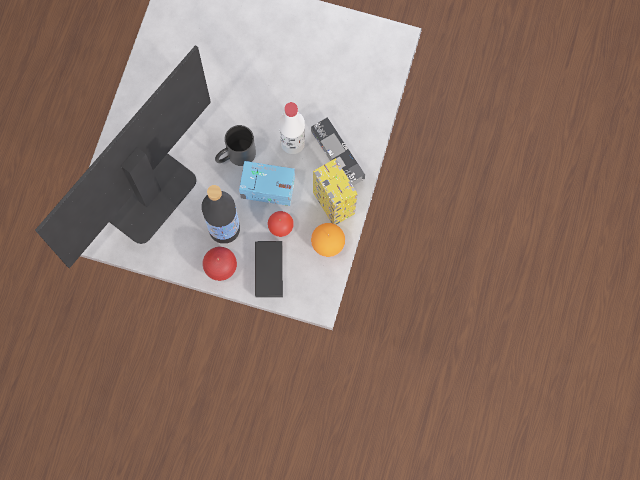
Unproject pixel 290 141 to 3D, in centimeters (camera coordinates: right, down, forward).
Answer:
(-7.0, -23.4, 275.2)

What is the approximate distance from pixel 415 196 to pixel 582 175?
55.4 cm

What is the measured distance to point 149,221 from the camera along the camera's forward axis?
278.5cm

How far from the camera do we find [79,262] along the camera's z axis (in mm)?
3717

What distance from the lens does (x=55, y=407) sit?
3.60 metres

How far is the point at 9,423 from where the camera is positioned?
3585 millimetres

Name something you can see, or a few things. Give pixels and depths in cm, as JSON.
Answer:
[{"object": "bottle", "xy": [292, 129], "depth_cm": 269.1}, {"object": "mug", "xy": [238, 146], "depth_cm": 284.1}]

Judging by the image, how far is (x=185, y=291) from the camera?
3.69m

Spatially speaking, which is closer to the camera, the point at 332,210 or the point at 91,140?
the point at 332,210

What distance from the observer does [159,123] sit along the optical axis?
2576mm

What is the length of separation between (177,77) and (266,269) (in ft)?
1.70

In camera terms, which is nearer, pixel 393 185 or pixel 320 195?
pixel 320 195

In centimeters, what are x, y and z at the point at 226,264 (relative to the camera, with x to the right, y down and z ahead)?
(-21.8, 5.7, 269.7)

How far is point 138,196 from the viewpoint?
8.969 ft

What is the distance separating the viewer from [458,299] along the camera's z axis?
3693 mm

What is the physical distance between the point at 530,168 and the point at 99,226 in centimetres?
166.3

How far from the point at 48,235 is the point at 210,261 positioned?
16.32 inches
